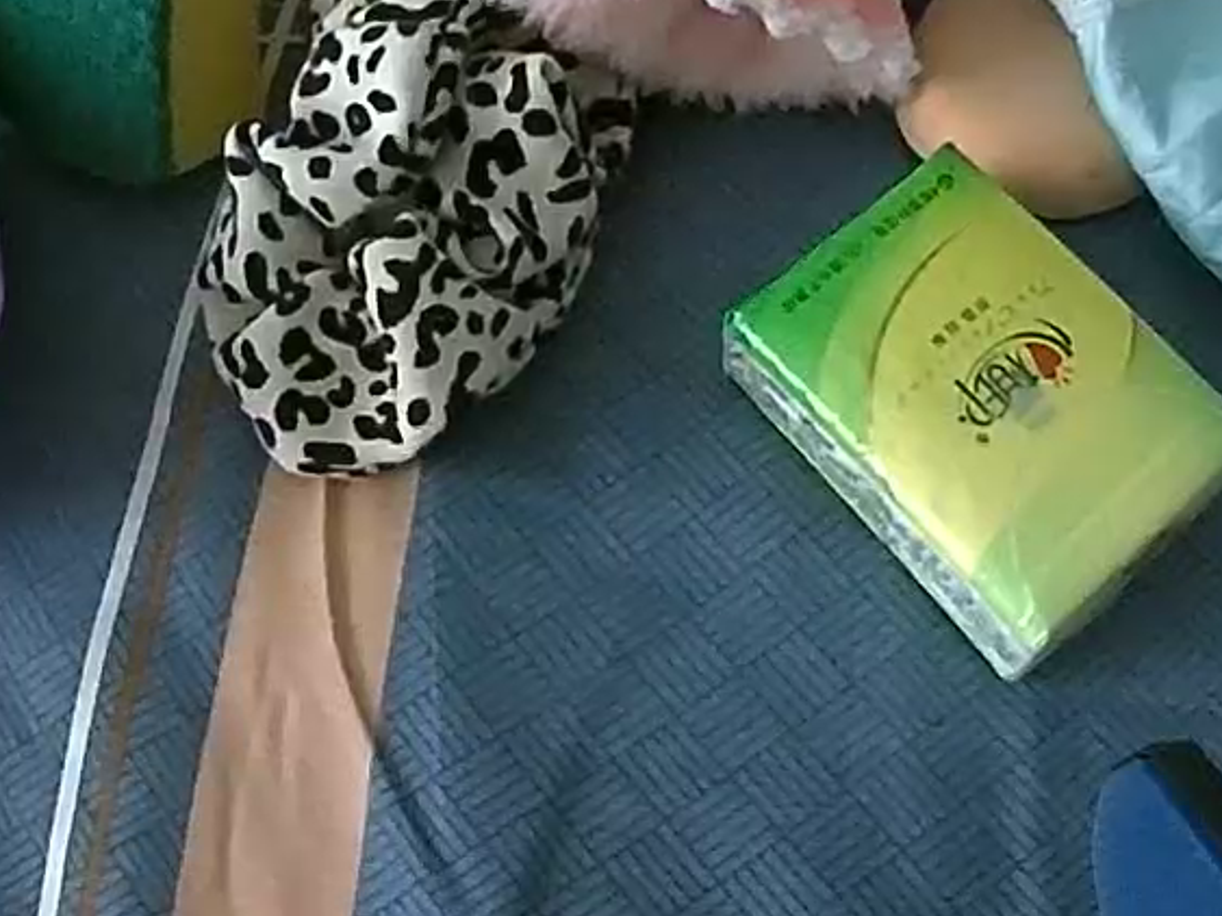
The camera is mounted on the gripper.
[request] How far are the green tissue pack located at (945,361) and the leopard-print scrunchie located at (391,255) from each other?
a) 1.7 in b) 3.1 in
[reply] b)
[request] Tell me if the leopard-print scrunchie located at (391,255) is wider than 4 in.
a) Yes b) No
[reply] b)
